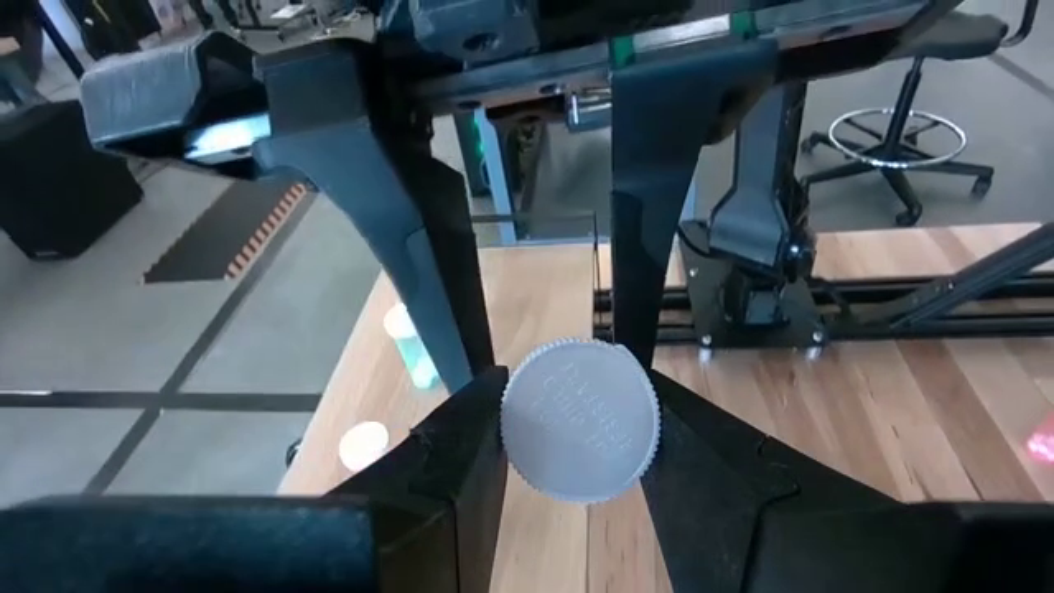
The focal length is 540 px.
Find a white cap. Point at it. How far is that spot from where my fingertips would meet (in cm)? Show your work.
Where the fingertips would meet: at (580, 394), depth ≈ 11.0 cm
White cap: at (575, 419), depth ≈ 8.6 cm
Forward = object depth − fingertip depth = 8.6 − 11.0 = -2.4 cm
Right of the fingertips ≈ -0.3 cm
Down from the fingertips ≈ 0.0 cm
Straight-line distance = √(forward² + right² + down²) = √((-2.4)² + (-0.3)² + 0.0²) = 2.4 cm
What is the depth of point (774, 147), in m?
0.435
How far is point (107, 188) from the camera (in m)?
2.910
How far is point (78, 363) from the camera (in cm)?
210.6
